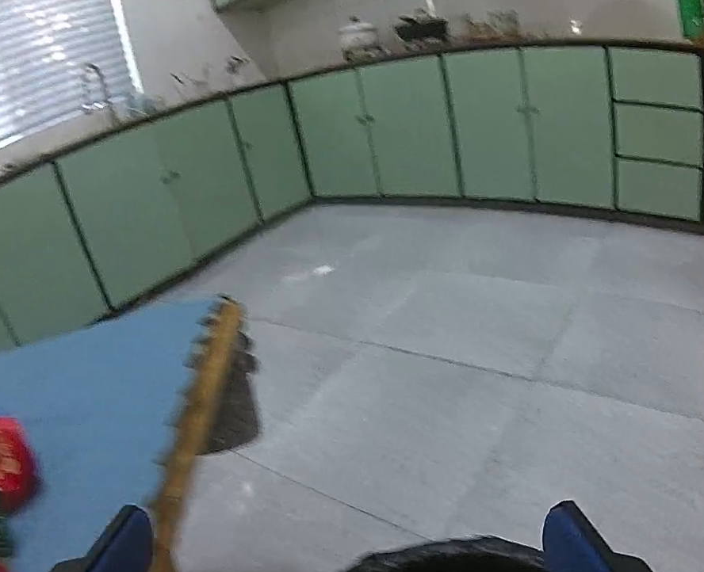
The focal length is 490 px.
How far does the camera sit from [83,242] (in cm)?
175.4

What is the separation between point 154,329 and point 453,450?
664 mm

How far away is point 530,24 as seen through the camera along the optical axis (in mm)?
2099

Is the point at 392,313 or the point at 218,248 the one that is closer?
the point at 392,313

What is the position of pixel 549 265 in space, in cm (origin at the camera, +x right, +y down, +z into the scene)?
(67.0, -8.6, 157.6)

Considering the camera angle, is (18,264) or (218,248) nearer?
(18,264)

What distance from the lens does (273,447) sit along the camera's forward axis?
1.030 meters

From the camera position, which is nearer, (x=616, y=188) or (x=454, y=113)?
(x=616, y=188)

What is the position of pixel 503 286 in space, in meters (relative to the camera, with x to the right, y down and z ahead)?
(0.477, -0.008, 1.500)

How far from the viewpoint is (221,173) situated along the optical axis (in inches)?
89.45

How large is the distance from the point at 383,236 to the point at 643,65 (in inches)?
52.20

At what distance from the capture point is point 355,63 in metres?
2.252

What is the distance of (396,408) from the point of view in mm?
1070

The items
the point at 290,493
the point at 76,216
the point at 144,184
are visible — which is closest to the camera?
the point at 290,493

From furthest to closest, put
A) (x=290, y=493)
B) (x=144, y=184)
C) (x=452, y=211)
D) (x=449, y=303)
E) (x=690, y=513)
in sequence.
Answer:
1. (x=452, y=211)
2. (x=144, y=184)
3. (x=449, y=303)
4. (x=290, y=493)
5. (x=690, y=513)

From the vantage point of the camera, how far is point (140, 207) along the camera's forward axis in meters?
1.943

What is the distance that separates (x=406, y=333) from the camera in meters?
1.351

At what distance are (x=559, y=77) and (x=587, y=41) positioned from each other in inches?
7.94

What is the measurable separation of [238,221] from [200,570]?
185.8 cm

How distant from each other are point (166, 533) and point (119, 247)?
1.872m

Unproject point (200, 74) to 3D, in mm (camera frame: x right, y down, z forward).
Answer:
(-894, -1306, 2656)

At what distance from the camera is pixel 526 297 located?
140.4cm

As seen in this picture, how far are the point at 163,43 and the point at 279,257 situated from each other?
1.553m
